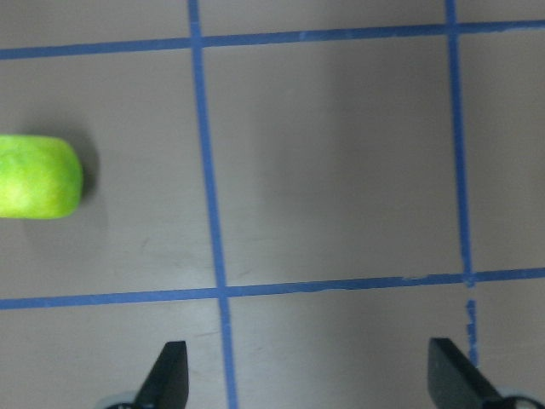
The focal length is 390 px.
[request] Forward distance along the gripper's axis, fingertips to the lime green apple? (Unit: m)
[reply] About 0.165 meters along the axis.
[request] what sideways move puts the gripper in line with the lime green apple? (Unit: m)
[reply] Best guess: 0.203 meters to the left.
